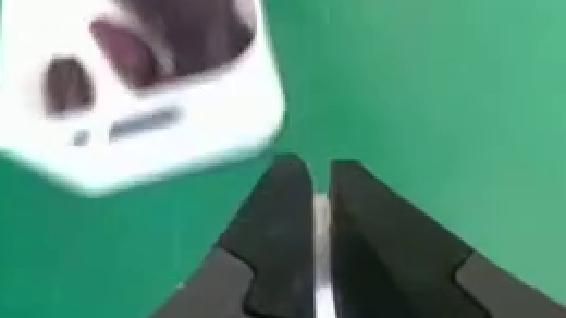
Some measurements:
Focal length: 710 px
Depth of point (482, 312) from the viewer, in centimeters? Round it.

It's 7 centimeters away.

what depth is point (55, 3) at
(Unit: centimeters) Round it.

Point (55, 3) sits about 40 centimeters away.

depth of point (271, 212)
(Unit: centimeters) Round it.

Looks like 9 centimeters.

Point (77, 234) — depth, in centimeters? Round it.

The depth is 35 centimeters.

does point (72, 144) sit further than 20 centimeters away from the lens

Yes

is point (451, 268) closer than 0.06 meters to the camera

No

